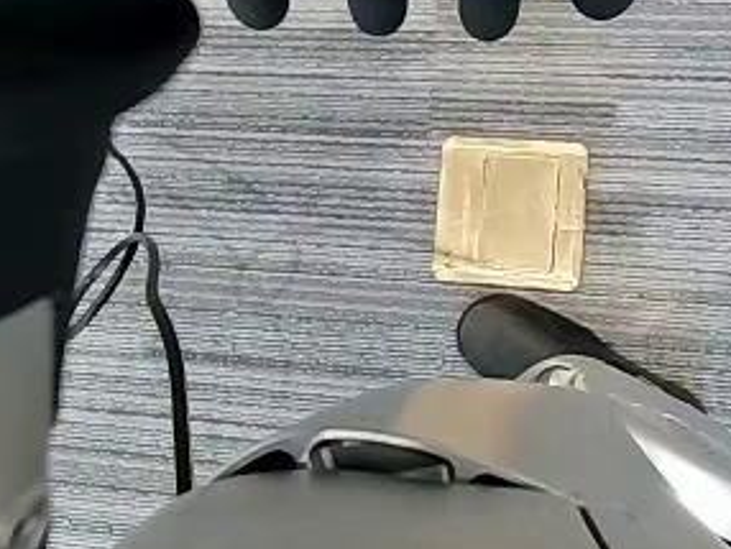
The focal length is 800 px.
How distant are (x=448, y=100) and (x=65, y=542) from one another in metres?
0.408

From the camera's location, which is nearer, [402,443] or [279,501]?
[279,501]

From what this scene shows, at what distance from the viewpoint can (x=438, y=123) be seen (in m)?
0.542

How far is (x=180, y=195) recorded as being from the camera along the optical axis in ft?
1.893

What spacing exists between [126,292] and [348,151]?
0.187 metres

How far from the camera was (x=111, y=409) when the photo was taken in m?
0.589

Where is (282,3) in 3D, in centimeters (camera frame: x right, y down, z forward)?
(-2.0, -6.7, 19.6)

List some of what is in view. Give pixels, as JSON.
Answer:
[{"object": "brass floor plate", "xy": [512, 213]}]

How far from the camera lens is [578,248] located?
51.8cm

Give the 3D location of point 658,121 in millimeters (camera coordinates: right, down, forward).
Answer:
(194, -101, 514)

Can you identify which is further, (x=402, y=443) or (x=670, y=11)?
(x=670, y=11)

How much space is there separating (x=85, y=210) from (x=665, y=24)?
1.700 feet

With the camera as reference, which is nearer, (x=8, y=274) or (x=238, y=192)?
(x=8, y=274)

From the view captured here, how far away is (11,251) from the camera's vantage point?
0.067 meters

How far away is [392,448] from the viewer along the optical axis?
135 mm

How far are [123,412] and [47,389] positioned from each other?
1.745 ft

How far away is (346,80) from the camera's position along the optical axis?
55.2 cm

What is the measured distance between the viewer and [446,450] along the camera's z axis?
135mm
